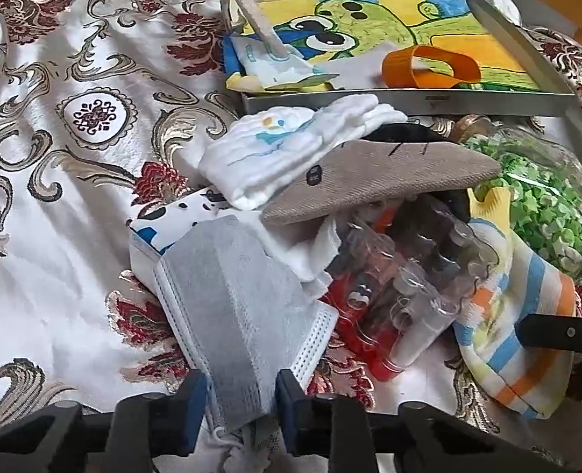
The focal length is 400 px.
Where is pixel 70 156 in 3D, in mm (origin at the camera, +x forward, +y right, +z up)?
(240, -147, 58)

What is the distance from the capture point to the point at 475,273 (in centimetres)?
19.6

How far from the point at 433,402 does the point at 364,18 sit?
454 mm

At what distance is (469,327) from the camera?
0.679ft

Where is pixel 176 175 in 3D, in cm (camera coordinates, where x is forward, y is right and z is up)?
(27.0, -7.8, 4.4)

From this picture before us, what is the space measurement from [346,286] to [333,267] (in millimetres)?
12

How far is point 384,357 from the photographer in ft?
0.66

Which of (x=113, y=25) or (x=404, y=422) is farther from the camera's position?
(x=113, y=25)

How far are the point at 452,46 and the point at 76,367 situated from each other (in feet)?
1.66

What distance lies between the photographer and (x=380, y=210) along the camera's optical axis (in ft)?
0.70

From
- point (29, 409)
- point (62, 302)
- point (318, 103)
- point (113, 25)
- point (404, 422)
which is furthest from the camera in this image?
point (113, 25)

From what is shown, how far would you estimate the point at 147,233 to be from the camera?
0.20 m

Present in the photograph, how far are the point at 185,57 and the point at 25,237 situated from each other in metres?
0.28

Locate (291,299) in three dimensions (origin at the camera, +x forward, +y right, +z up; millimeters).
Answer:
(173, 0, -27)

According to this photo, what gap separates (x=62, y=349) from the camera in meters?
0.17

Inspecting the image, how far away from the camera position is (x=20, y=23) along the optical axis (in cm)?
36.5

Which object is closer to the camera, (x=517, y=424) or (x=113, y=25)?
(x=517, y=424)

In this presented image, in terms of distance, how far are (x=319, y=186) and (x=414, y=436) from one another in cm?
13.6

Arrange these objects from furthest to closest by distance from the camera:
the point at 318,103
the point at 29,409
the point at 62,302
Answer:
the point at 318,103, the point at 62,302, the point at 29,409

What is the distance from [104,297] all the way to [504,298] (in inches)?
9.18

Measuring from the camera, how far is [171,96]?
32.7 centimetres

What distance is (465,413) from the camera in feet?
0.63
